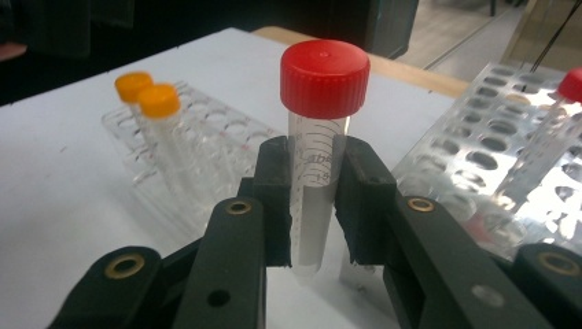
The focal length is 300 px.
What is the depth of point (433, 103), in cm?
37.3
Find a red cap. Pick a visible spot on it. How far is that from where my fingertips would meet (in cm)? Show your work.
Where the fingertips would meet: pixel (314, 181), depth ≈ 11.2 cm
Red cap: pixel (324, 65), depth ≈ 6.3 cm
Forward = object depth - fingertip depth = 6.3 - 11.2 = -4.9 cm
Right of the fingertips ≈ -0.2 cm
Down from the fingertips ≈ -2.7 cm
Distance = sqrt(forward^2 + right^2 + down^2) = sqrt((-4.9)^2 + (-0.2)^2 + (-2.7)^2) = 5.6 cm
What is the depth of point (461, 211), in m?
0.158
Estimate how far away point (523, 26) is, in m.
1.205
